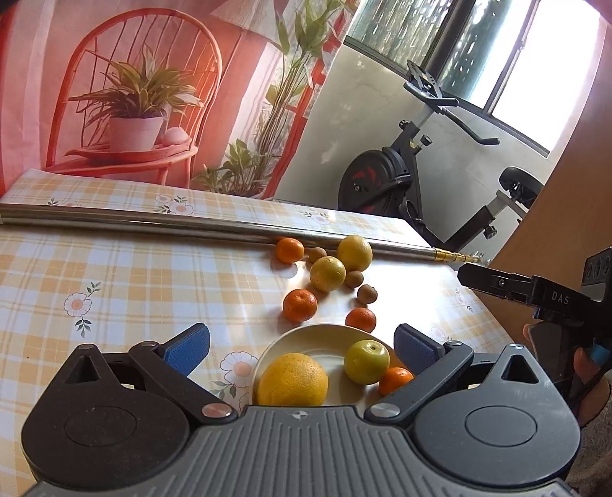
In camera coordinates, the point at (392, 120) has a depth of 149.5cm.
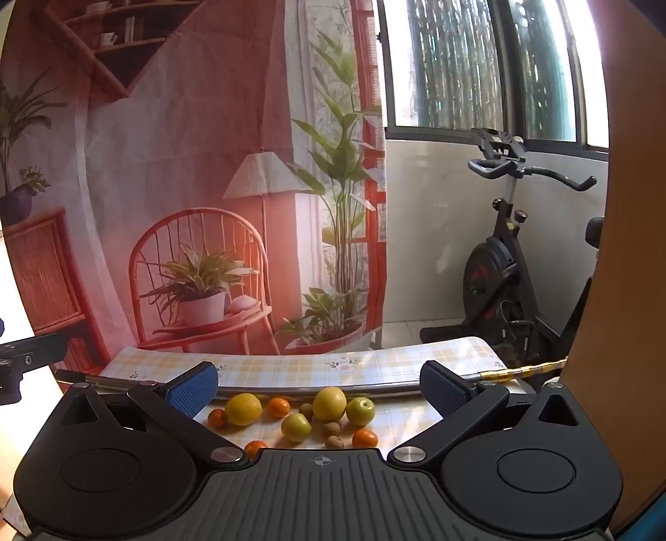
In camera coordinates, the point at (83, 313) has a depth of 64.2cm.
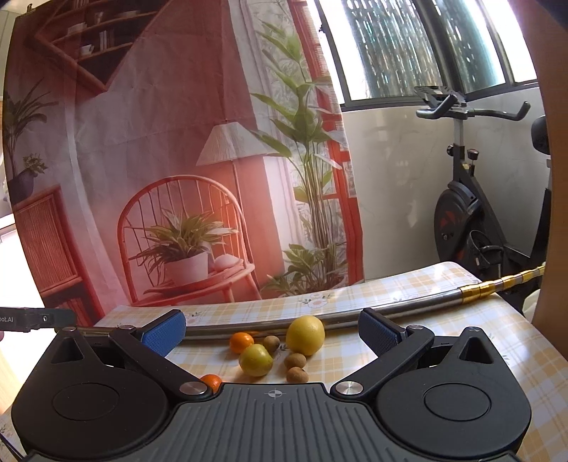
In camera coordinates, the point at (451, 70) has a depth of 106.1cm.
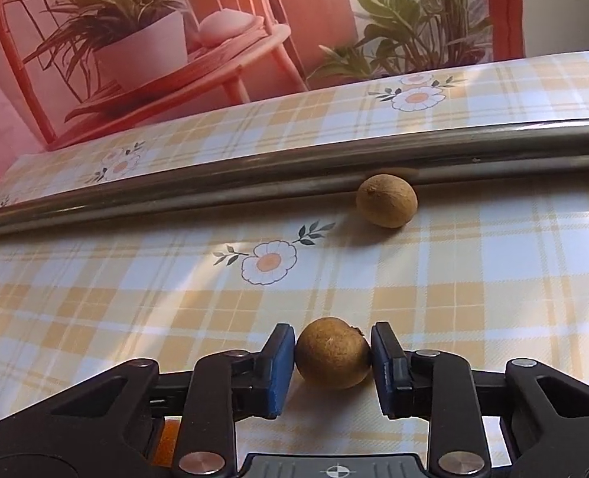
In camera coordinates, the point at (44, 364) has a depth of 23.5cm.
